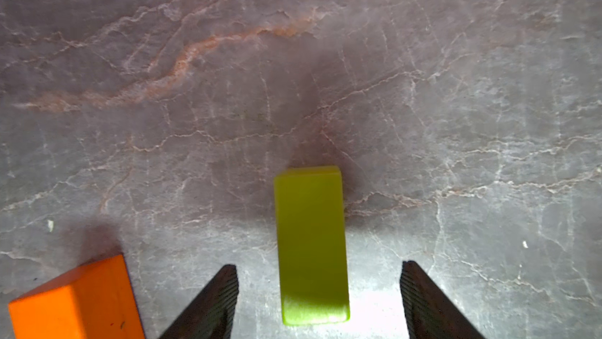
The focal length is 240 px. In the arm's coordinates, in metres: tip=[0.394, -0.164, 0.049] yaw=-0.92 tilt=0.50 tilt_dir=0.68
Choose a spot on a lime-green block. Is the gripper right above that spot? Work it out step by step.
Lime-green block: pixel (311, 244)
Going straight down, the gripper lands at: (320, 259)
Error right in the picture ≈ -0.003 m
Error up in the picture ≈ 0.006 m
Picture right, in the arm's axes = (cos(yaw), sin(yaw)) = (cos(-0.92), sin(-0.92)) = (0.606, -0.796)
Picture up, in the arm's axes = (-sin(yaw), cos(yaw)) = (0.796, 0.606)
Move = error right × picture right + error up × picture up = -0.003 × (0.606, -0.796) + 0.006 × (0.796, 0.606) = (0.003, 0.006) m
Target = tip + move = (0.394, -0.164) + (0.003, 0.006) = (0.397, -0.158) m
Distance to move = √(0.003² + 0.006²) = 0.007 m
Lined up (within 0.02 m)? 0.007 < 0.02, so yes
